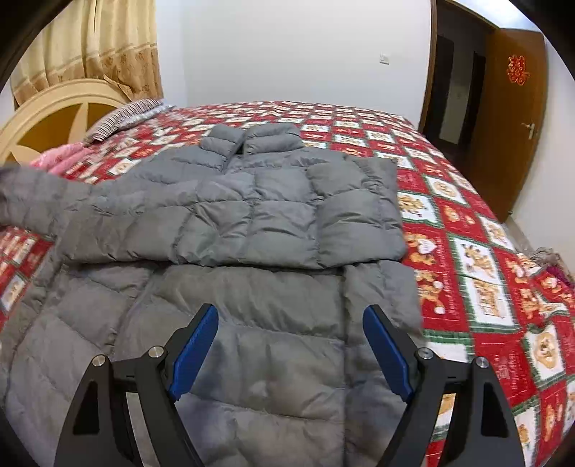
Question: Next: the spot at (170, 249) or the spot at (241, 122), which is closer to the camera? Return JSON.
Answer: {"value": "spot at (170, 249)"}

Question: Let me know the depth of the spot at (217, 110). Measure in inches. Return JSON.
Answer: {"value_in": 32.9}

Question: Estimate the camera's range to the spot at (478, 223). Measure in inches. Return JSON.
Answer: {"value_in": 10.0}

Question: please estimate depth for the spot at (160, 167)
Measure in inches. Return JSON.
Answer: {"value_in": 11.1}

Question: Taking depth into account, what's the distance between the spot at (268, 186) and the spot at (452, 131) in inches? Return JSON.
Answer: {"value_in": 158.8}

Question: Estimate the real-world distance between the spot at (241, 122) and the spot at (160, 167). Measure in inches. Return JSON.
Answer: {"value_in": 17.2}

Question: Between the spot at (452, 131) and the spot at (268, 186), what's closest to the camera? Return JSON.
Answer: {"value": "spot at (268, 186)"}

